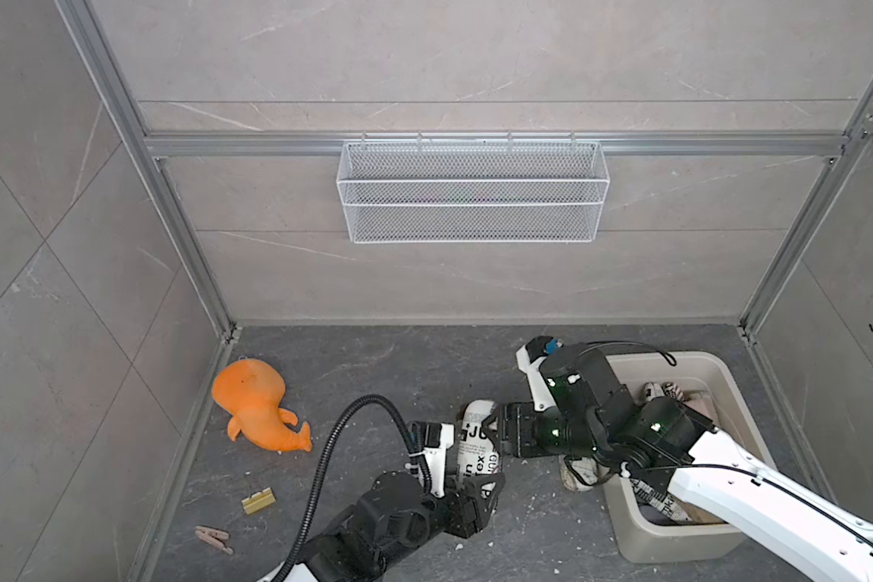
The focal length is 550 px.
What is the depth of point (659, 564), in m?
0.89
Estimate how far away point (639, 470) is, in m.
0.52
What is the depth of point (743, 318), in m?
1.27
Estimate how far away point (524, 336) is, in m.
1.21
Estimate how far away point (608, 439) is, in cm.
55.2
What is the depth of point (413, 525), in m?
0.61
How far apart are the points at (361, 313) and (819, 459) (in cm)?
98.4
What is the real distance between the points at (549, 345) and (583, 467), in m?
0.37
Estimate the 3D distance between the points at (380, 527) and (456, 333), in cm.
69.8
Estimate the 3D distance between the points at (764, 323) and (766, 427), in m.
0.30
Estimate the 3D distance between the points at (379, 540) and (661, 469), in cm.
29.9
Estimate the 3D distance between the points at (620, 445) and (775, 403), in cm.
77.7
